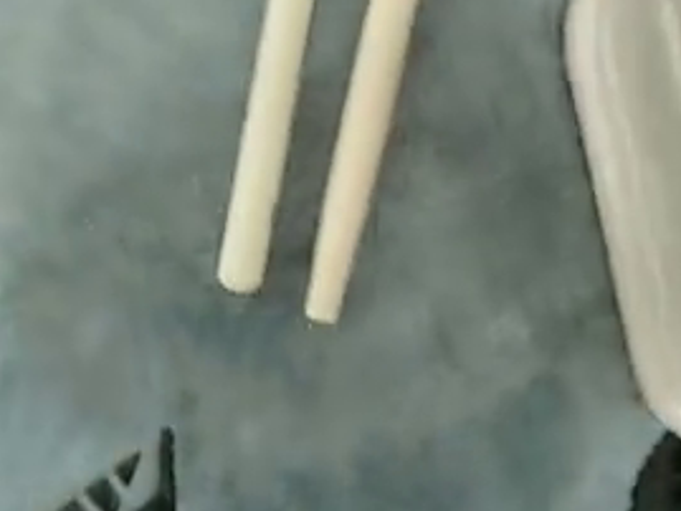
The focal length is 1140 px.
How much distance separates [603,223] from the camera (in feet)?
0.478

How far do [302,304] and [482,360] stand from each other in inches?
0.95

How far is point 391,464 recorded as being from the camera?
14.7 centimetres

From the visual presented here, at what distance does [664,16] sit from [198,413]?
7.3 centimetres

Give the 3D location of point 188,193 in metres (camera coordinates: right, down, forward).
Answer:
(-0.020, -0.008, 0.147)

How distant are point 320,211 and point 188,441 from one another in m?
0.034

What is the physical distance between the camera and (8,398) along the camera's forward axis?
0.482 ft

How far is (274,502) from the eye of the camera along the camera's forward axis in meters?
0.147

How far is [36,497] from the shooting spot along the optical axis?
0.147 meters

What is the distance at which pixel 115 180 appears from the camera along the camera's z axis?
0.147 m

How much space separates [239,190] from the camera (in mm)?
144

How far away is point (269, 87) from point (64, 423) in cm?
5.1

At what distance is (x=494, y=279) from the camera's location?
0.483 ft

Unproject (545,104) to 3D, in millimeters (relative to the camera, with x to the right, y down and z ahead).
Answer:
(26, -19, 147)

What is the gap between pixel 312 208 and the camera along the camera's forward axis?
0.147 meters

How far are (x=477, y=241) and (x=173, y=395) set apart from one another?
44 mm

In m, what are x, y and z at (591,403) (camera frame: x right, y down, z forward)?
(0.032, 0.019, 0.147)

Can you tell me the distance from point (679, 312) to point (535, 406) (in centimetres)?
2.3
